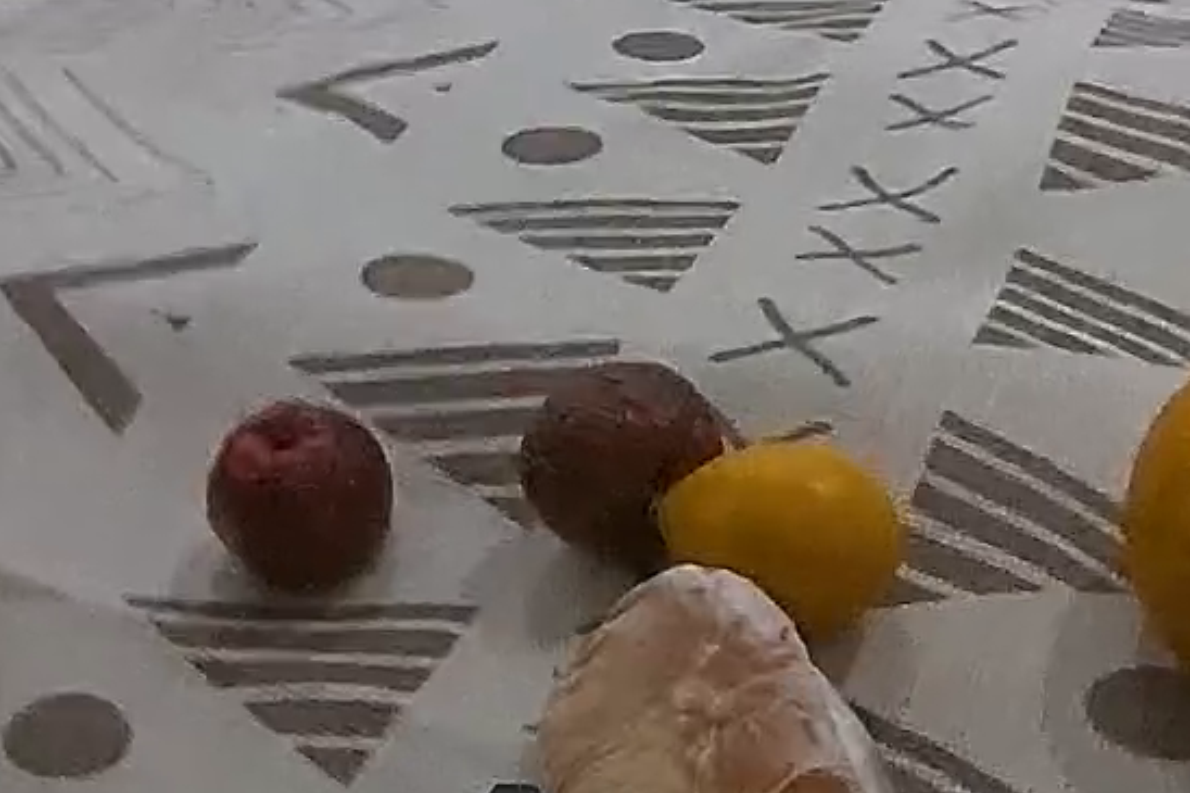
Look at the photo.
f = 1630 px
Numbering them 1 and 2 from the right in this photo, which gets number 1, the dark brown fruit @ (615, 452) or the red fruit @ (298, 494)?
the dark brown fruit
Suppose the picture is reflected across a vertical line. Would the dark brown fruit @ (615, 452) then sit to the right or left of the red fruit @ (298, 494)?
left
